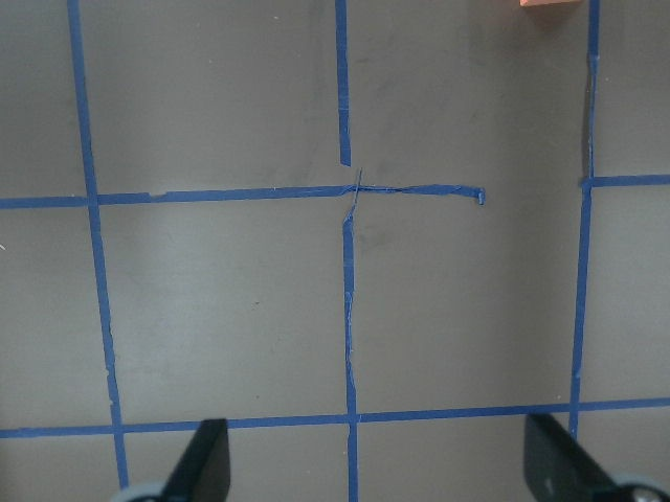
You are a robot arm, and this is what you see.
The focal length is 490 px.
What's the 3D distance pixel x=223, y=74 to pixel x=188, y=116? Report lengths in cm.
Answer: Roughly 5.0 centimetres
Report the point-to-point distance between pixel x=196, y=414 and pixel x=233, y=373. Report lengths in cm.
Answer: Roughly 6.0 centimetres
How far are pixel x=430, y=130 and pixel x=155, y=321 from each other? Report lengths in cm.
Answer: Roughly 32.9 centimetres
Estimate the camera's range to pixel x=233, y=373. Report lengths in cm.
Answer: Roughly 49.7 centimetres
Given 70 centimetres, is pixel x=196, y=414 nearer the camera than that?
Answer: Yes
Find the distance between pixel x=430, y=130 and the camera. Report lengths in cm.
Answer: Roughly 46.4 centimetres
